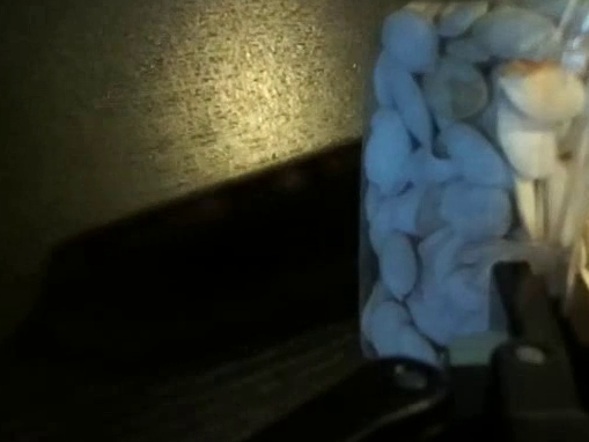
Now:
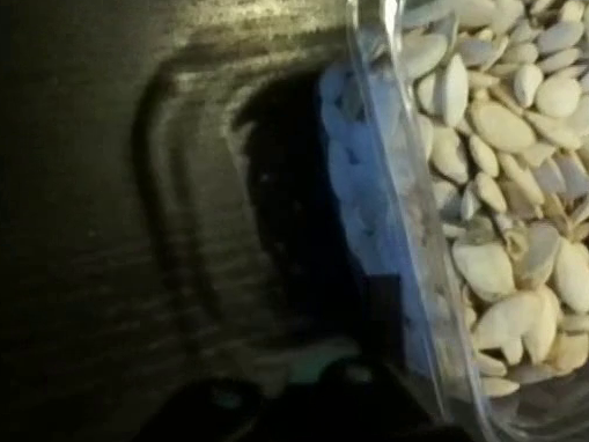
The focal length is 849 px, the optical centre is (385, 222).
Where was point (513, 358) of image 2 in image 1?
hidden
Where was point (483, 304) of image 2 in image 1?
hidden
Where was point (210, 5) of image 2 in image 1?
[177, 151]
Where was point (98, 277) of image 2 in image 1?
[104, 400]
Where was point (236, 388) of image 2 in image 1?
on the gripper
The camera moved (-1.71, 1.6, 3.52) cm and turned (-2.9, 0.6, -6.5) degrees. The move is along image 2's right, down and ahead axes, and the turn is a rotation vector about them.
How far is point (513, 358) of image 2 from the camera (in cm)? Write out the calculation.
Match in image 1: hidden, so can't triangulate
Estimated depth ≈ 22.7 cm
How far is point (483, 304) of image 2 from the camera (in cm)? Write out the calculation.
Match in image 1: hidden, so can't triangulate
Estimated depth ≈ 22.8 cm
